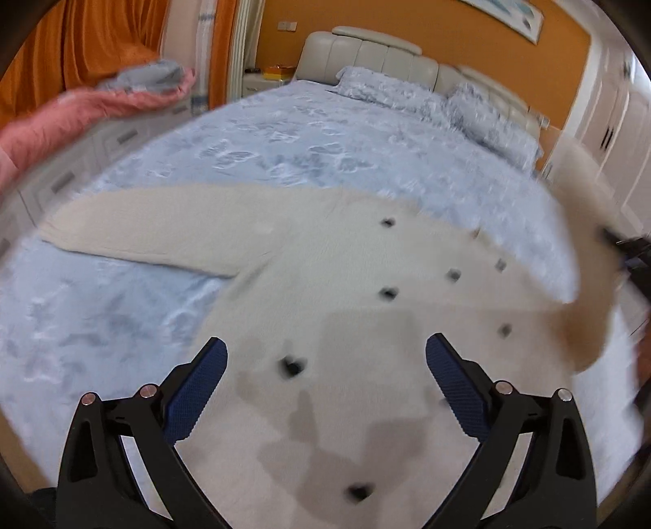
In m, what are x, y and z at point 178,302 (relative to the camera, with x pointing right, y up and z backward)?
(-0.163, -0.041, -0.243)

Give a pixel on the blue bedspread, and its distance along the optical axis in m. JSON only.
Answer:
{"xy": [285, 134], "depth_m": 0.586}

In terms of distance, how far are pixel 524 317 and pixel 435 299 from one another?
0.193 m

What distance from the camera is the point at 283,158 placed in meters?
0.493

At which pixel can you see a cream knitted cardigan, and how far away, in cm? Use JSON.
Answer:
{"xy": [346, 265], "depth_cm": 31.6}

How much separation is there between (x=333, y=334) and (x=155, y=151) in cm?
56.3

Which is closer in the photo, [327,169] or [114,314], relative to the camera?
[114,314]

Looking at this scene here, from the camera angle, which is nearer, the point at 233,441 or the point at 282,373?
the point at 233,441

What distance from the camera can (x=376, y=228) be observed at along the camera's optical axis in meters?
0.382

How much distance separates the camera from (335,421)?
0.615 feet

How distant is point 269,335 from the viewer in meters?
0.232

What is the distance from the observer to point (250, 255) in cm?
30.7

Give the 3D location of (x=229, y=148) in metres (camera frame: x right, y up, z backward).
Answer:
(-0.214, 0.262, -0.492)

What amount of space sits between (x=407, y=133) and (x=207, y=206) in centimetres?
81.4

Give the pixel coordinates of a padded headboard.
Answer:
(379,49)

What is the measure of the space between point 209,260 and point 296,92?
1101mm

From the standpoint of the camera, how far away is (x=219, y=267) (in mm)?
285

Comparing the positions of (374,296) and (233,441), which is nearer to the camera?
(233,441)

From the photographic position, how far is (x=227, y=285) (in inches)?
10.70

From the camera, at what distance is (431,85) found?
1225 mm
